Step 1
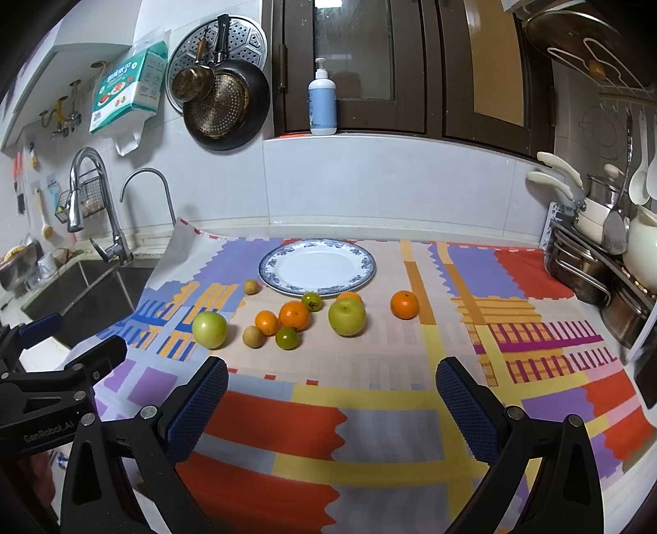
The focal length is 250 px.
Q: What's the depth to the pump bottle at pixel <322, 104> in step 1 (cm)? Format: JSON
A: {"result_cm": 43.6}
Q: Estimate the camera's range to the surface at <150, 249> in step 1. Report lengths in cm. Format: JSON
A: {"result_cm": 63.0}
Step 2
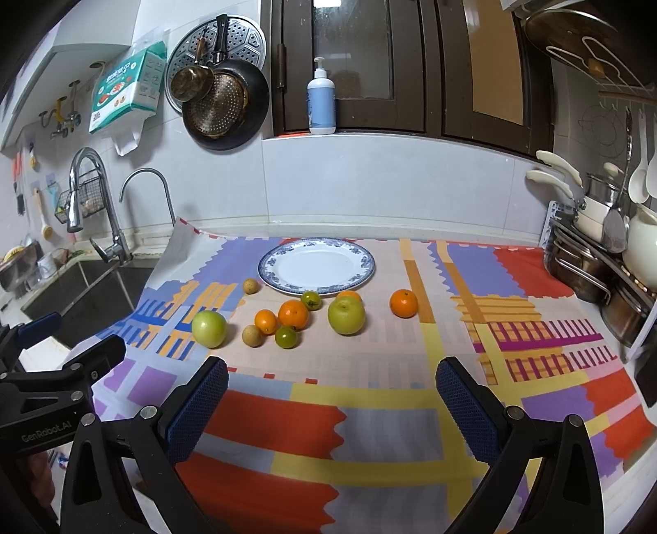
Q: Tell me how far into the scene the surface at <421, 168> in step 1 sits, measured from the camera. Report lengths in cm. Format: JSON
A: {"result_cm": 48.2}
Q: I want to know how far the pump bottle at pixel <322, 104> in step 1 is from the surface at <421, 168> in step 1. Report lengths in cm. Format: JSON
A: {"result_cm": 25.4}
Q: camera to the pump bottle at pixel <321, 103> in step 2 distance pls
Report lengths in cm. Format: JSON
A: {"result_cm": 43.5}
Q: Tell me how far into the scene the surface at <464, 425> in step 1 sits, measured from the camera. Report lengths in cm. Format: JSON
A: {"result_cm": 7.5}
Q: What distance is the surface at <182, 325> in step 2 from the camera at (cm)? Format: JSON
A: {"result_cm": 34.3}
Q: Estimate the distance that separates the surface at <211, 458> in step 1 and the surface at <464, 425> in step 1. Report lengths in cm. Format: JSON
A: {"result_cm": 22.7}
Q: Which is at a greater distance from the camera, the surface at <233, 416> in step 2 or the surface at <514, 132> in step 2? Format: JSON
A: {"result": "surface at <514, 132> in step 2"}
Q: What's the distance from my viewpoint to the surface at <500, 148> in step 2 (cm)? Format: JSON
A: {"result_cm": 47.0}
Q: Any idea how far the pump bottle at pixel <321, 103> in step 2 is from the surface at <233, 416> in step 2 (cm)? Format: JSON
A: {"result_cm": 56.4}
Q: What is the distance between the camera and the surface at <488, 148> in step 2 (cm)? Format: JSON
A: {"result_cm": 47.3}
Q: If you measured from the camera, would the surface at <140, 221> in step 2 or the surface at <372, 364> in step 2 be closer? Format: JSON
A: {"result": "surface at <372, 364> in step 2"}
